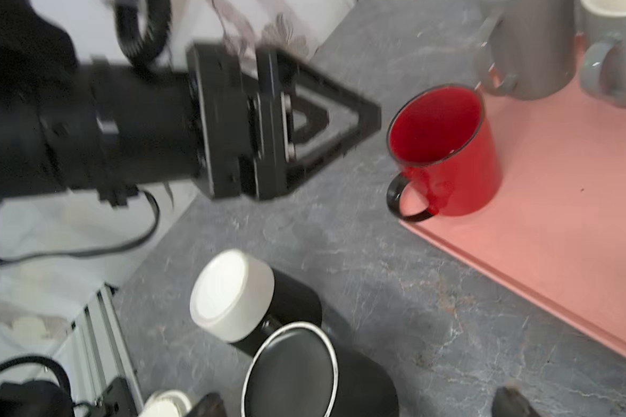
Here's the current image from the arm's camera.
Query: If you pan a magnifier upward starting at the photo's bottom edge, which of the black mug at 319,404 or the red mug at 440,132 does it pass over first?
Result: the black mug
Query: With view-space z negative in front of the camera, would the black mug at 319,404 or the red mug at 440,132 have a z of greater magnitude? Answer the red mug at 440,132 or the black mug at 319,404.
Result: the red mug
Query: If the red mug at 440,132 is handed over to where the black mug at 319,404 sits, which way does it travel in the image, left or right?
Result: left
Query: From the camera's view, which side of the black mug at 319,404 should you push, left or right, to slide it away from the red mug at 440,132?
Result: right
